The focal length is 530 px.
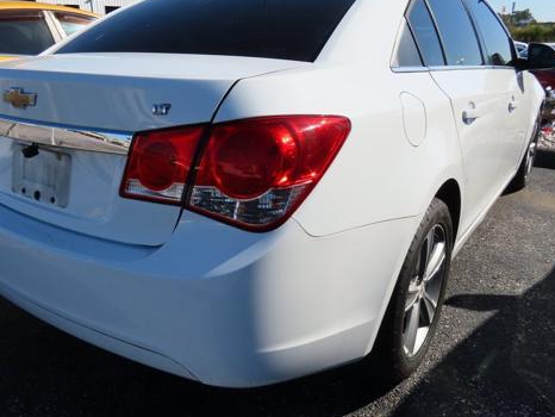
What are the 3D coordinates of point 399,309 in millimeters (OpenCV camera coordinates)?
(401, 332, 1770)

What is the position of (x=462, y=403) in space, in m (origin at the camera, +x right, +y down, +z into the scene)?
(0.68, 0.72, 1.99)

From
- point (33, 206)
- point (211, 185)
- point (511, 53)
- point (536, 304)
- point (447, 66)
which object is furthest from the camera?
point (511, 53)

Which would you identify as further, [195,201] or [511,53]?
[511,53]

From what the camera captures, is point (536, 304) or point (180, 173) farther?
point (536, 304)

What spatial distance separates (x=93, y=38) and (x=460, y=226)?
5.92 ft

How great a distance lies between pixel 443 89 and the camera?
6.70 ft

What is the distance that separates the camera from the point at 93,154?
1454mm

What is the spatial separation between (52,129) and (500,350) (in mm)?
2003

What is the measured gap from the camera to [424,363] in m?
2.23

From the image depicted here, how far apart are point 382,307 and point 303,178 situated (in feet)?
1.85

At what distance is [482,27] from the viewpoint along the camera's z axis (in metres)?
3.08

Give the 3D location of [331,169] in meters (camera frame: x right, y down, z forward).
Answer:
(0.14, -0.10, 1.39)

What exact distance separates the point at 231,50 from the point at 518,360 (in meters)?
1.72

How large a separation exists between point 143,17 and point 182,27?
0.37 meters

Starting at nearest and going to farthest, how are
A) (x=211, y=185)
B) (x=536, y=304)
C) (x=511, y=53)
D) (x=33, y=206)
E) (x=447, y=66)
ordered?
(x=211, y=185)
(x=33, y=206)
(x=447, y=66)
(x=536, y=304)
(x=511, y=53)

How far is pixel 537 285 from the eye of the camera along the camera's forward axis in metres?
2.99

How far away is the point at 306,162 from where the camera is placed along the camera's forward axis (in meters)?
1.34

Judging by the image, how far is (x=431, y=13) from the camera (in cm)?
231

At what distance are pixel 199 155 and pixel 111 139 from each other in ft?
0.89

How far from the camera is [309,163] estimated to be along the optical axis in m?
1.35

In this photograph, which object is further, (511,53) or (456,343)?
(511,53)

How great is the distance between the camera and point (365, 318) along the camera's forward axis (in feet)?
5.25
